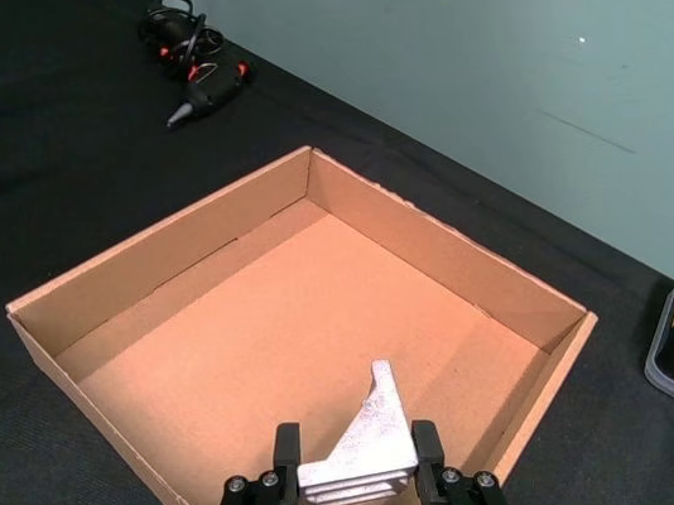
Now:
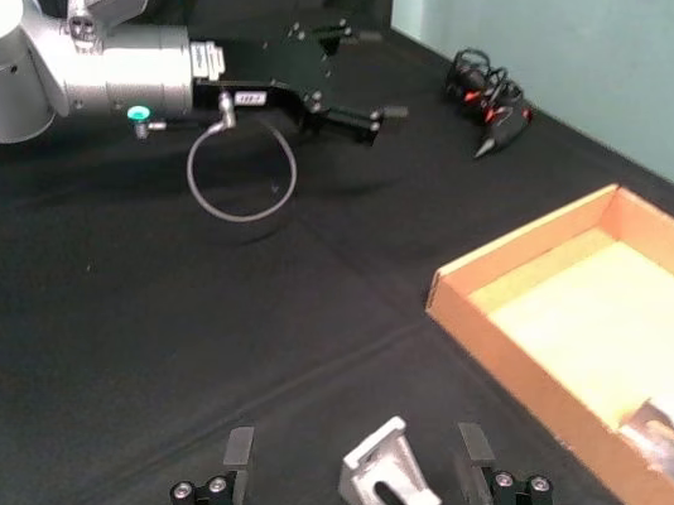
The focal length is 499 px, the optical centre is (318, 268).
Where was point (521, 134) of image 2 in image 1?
[237, 93]
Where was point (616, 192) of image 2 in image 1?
[311, 153]
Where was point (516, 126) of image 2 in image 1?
[223, 85]
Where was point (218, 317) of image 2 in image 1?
out of view
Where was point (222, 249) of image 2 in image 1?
out of view
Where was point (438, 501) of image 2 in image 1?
out of view
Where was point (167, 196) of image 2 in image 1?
out of view
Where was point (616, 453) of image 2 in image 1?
out of view
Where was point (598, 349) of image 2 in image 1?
[272, 368]
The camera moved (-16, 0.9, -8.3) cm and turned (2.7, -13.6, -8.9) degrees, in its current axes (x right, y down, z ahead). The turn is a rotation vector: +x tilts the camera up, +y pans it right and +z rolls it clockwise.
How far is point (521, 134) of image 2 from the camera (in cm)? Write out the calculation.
Same point in image 1: (237, 93)
Lens distortion: small
Corrected for the turn = (237, 93) rotated by (-2.7, 13.6, 8.9) degrees = (382, 119)
Shift in x = 382 - 521 = -139 px
Pixels from centre = 382 - 318 = 64 px
Depth = (focal length × move right - pixels from centre × move ahead) / shift = (499 × (-16) - 64 × (-8.3)) / (-139) = (-7984 - (-531.2)) / (-139) = -7452.8 / (-139) = 53.6 cm
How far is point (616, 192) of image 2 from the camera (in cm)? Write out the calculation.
Same point in image 1: (311, 153)
Lens distortion: small
Corrected for the turn = (311, 153) rotated by (-2.7, 13.6, 8.9) degrees = (447, 184)
Shift in x = 447 - 616 = -169 px
Pixels from centre = 447 - 318 = 129 px
Depth = (focal length × move right - pixels from centre × move ahead) / shift = (499 × (-16) - 129 × (-8.3)) / (-169) = (-7984 - (-1070.7)) / (-169) = -6913.3 / (-169) = 40.9 cm
